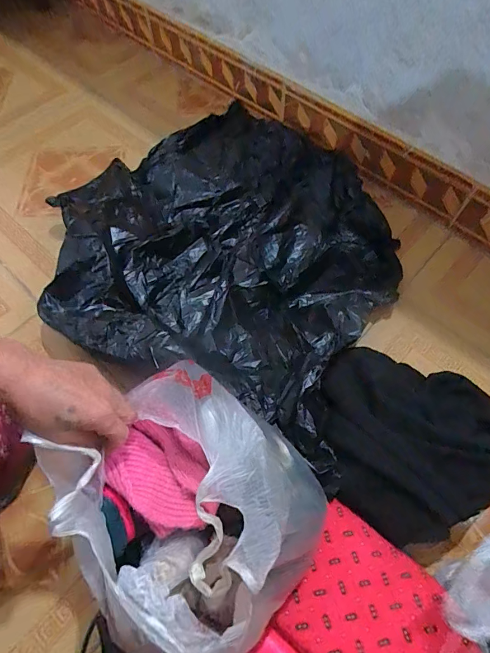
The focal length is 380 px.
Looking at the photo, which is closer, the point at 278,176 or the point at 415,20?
the point at 415,20

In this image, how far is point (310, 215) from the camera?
2.578 ft

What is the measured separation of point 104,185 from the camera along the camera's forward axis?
762mm

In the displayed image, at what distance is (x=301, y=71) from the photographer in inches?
33.29

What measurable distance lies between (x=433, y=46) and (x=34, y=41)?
812 millimetres

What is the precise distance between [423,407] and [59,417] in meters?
0.464

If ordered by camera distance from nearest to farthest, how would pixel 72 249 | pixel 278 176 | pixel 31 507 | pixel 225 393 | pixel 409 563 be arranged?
pixel 225 393
pixel 409 563
pixel 31 507
pixel 72 249
pixel 278 176

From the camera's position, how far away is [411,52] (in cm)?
68.3

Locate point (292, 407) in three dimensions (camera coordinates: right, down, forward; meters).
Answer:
(0.071, 0.121, 0.565)

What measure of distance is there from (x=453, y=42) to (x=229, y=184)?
1.532 ft

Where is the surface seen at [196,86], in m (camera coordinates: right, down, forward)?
(-0.121, -0.594, 0.929)

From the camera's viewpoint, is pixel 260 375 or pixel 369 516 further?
pixel 260 375

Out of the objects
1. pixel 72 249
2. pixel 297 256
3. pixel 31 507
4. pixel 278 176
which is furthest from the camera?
pixel 278 176

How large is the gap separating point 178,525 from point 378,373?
355 millimetres

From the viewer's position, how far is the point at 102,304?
26.48 inches

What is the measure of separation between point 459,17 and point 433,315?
19.11 inches

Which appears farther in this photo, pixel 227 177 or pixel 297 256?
pixel 227 177

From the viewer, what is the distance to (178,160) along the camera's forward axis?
0.843m

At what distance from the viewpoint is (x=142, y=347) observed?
613 mm

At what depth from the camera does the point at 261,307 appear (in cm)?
70.5

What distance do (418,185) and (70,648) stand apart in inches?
40.04

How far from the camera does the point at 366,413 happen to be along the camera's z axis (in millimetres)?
521

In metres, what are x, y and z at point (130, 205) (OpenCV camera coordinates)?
(-0.233, -0.247, 0.767)
